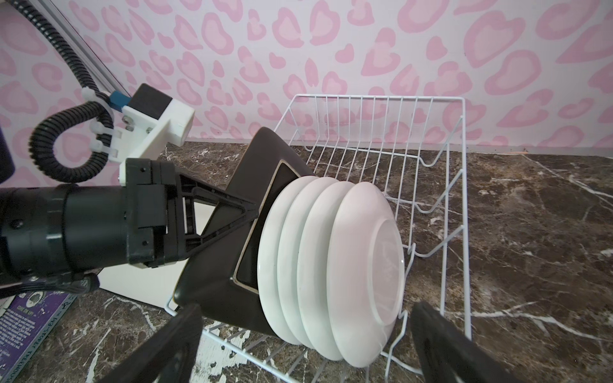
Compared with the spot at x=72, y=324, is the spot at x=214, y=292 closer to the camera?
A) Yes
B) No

A) Yes

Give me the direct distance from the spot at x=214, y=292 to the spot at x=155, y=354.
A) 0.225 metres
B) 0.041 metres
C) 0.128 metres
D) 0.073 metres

C) 0.128 metres

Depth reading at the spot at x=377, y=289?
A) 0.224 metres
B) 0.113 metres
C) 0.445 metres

A) 0.224 metres

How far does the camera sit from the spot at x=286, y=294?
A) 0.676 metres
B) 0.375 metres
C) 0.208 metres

C) 0.208 metres

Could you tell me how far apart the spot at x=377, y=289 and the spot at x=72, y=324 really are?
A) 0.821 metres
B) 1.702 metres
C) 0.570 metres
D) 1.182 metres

C) 0.570 metres

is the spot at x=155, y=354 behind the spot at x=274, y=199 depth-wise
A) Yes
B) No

B) No

